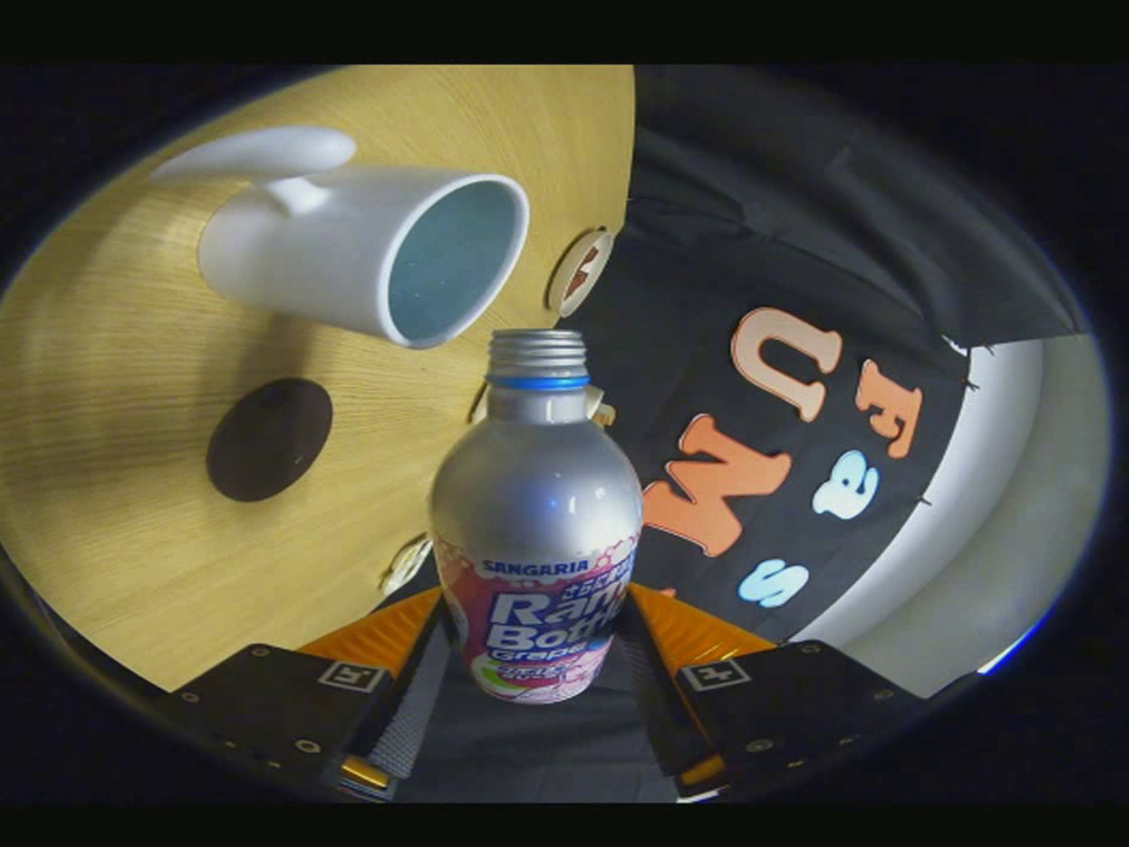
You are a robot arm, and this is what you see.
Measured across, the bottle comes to 6.1 cm.
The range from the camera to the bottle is 9.6 cm.
